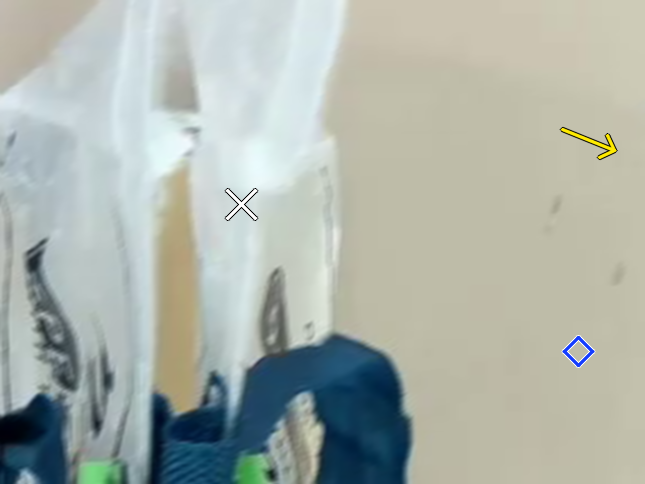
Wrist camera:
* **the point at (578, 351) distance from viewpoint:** 46.2 centimetres
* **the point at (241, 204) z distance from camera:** 13.3 centimetres
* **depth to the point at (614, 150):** 44.9 centimetres
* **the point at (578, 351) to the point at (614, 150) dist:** 11.8 centimetres
